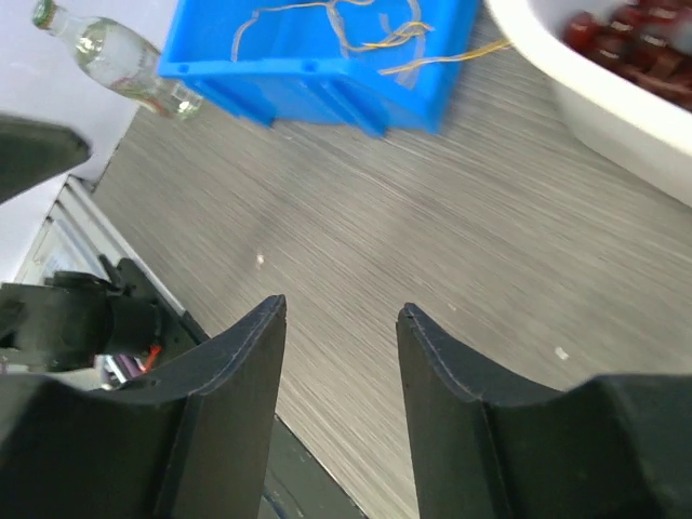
- Which way along the image's horizontal axis does the small bottle located at [109, 51] need to go to meet the blue bin located at [289, 72]? Reply with left or right.
- Right
- Quick check: if the gripper pushes 100 mm straight ahead, do the fingertips go beyond the blue bin located at [289, 72]? Answer yes or no.
- No
